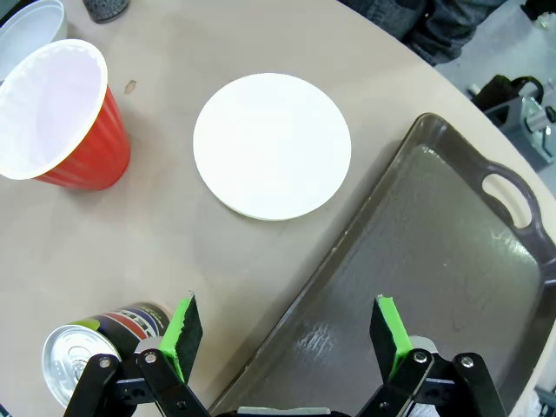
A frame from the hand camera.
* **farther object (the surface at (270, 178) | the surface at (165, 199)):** The surface at (165, 199).
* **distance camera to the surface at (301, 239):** 25 centimetres.
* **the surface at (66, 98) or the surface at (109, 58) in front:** The surface at (66, 98).
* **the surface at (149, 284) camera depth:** 23 centimetres.
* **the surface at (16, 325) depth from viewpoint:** 21 centimetres.
